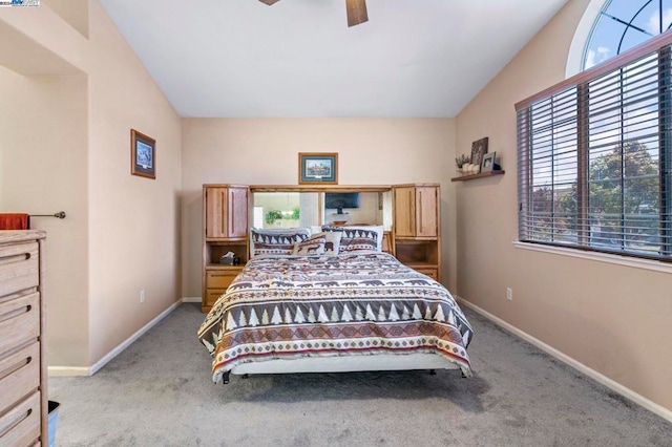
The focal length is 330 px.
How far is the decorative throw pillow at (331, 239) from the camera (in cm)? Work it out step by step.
Edge pixels: (311, 236), (341, 236)
Physical span ~ 35.0 cm
Apparent span = 341 - 311 = 30 px
Distance from the camera = focal length * physical span / apparent span = 330 * 35.0 / 30 = 385.0 cm
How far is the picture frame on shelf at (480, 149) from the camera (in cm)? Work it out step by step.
Edge pixels: (481, 138), (479, 165)
Physical span ~ 33.1 cm
Apparent span = sqrt((481 - 479)**2 + (165 - 138)**2) = 27 px
Distance from the camera = focal length * physical span / apparent span = 330 * 33.1 / 27 = 404.6 cm
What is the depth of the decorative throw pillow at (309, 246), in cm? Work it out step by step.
Edge pixels: (293, 246), (325, 244)
Physical span ~ 36.1 cm
Apparent span = sqrt((325 - 293)**2 + (246 - 244)**2) = 32 px
Distance from the camera = focal length * physical span / apparent span = 330 * 36.1 / 32 = 372.3 cm
